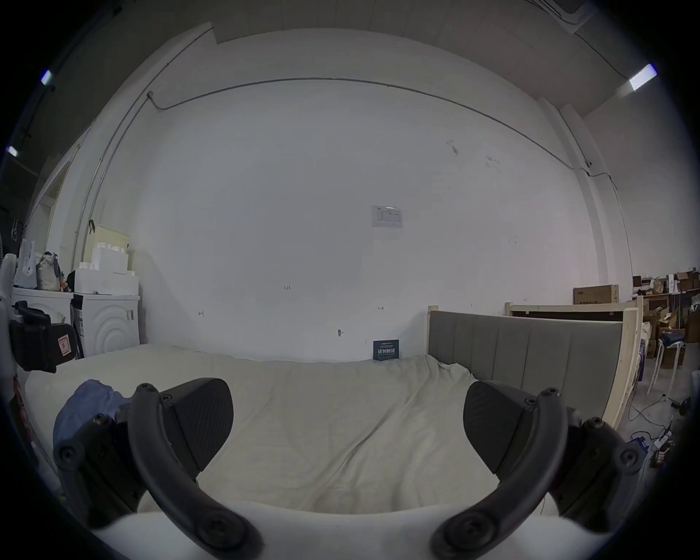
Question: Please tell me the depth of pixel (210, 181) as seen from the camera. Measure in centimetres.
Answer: 127.9 centimetres from the camera.

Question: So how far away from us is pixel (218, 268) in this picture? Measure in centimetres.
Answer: Maybe 123.5 centimetres.

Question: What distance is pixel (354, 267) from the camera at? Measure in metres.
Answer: It's about 1.345 metres away.

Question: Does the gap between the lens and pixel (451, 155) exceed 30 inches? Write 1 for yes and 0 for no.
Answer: 1

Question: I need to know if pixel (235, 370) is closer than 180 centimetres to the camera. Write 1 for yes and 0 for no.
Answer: 1

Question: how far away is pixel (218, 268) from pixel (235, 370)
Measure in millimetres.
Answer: roughly 723 millimetres

